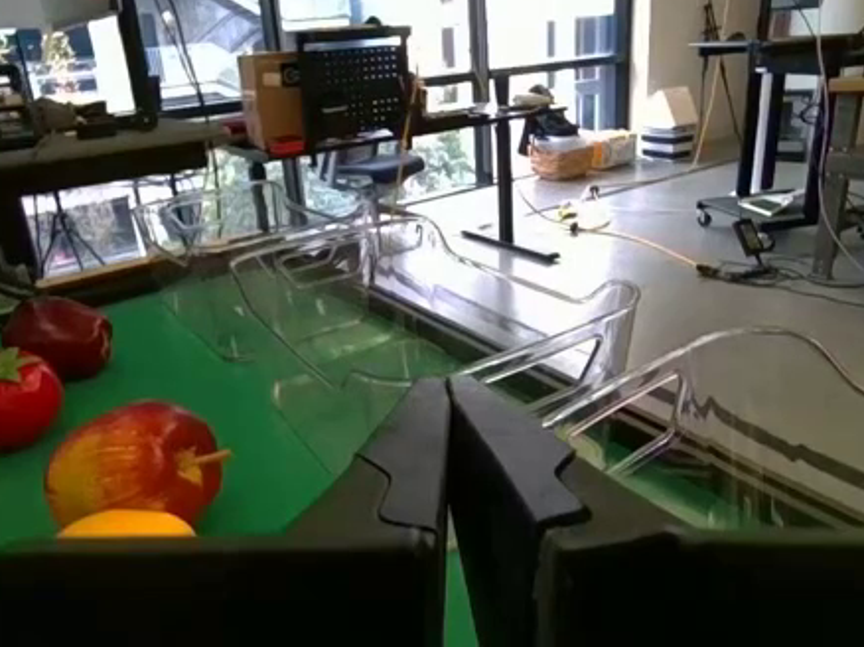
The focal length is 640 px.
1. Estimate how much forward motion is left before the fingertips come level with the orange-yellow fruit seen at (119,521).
5 in
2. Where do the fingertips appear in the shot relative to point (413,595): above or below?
above
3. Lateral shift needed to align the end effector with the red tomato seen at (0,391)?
11 in to the left
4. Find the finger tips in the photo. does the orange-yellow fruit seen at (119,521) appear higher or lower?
lower
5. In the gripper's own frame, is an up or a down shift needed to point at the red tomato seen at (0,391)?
down
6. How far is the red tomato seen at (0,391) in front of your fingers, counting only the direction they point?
11 in
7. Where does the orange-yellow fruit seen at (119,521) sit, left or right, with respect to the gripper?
left
